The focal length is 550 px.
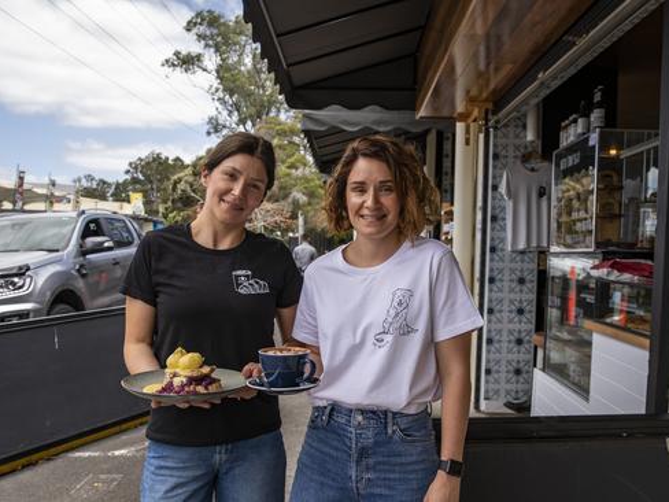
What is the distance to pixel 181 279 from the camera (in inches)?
66.6

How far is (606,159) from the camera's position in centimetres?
394

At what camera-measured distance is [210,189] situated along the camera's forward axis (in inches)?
70.0

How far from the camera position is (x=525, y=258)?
192 inches

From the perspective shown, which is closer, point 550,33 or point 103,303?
point 550,33

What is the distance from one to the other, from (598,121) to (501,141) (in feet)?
3.16

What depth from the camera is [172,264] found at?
5.60 ft

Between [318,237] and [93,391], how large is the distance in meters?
26.0

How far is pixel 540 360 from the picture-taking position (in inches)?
183

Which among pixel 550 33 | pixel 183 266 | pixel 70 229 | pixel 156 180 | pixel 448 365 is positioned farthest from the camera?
pixel 156 180

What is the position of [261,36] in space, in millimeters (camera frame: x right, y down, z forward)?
(-545, -1593, 4070)

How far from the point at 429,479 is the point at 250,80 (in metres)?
32.9

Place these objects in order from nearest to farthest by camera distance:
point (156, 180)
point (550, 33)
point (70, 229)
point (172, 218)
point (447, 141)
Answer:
point (550, 33), point (70, 229), point (447, 141), point (172, 218), point (156, 180)

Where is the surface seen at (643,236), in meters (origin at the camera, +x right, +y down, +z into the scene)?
(2.17, -0.10, 3.85)

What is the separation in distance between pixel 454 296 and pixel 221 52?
3364cm

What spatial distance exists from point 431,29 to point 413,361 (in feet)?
12.6

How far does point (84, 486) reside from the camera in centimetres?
354

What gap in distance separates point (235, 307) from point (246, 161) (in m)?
0.47

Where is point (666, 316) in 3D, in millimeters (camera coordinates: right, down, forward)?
(1192, 233, 1966)

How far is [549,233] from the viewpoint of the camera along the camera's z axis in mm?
4836

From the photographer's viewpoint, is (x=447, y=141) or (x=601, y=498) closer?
(x=601, y=498)

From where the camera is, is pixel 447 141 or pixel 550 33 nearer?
pixel 550 33

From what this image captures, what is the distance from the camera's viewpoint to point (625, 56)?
4652 mm
